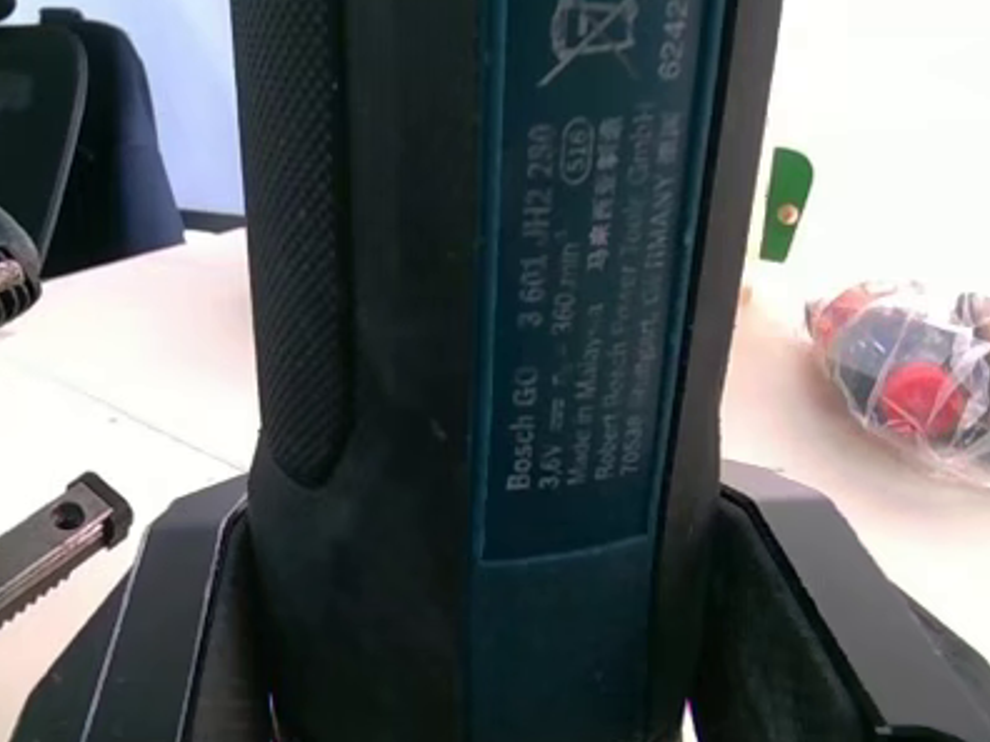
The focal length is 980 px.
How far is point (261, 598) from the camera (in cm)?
8.2
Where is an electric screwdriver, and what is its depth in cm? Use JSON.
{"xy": [481, 63], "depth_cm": 5.6}
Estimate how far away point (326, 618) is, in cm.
7.5
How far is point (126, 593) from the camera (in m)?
0.075
